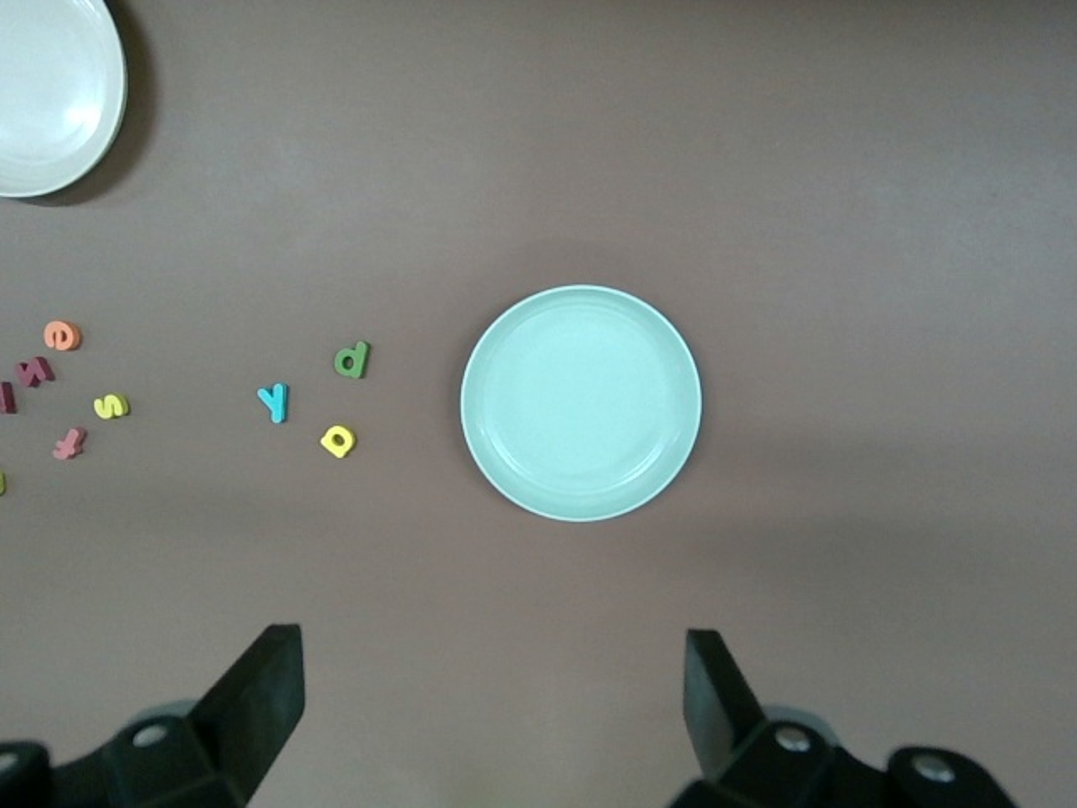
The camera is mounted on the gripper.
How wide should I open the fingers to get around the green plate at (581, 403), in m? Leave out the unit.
0.201
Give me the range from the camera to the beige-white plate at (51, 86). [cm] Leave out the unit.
52.8
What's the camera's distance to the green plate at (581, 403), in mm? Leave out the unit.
560
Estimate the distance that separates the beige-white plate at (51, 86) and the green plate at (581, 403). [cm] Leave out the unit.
50.7
